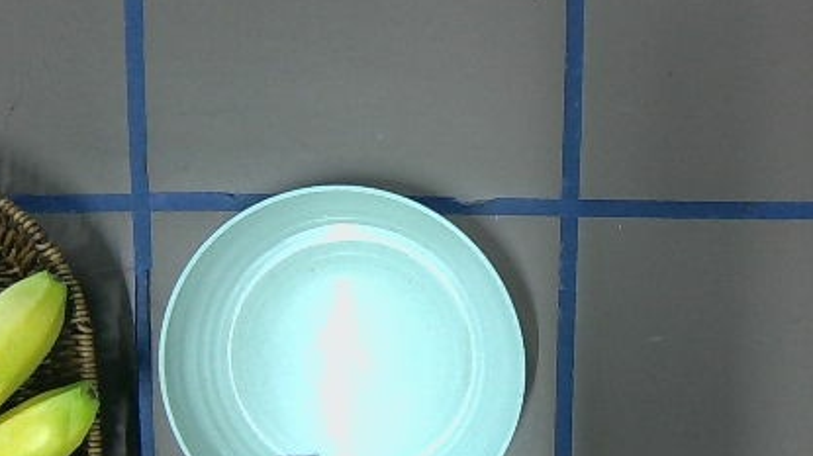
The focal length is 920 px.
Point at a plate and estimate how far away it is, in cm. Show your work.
Pixel: (343, 329)
Endpoints: (171, 300), (515, 422)
Span in the image = √((515 − 171)² + (422 − 300)²) = 365 px
True span ≈ 19.8 cm
Depth = focal length × true span / span in the image = 920 × 19.8 / 365 = 49.9 cm
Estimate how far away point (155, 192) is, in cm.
51.0
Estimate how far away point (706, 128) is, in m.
0.51
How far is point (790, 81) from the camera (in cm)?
50.2
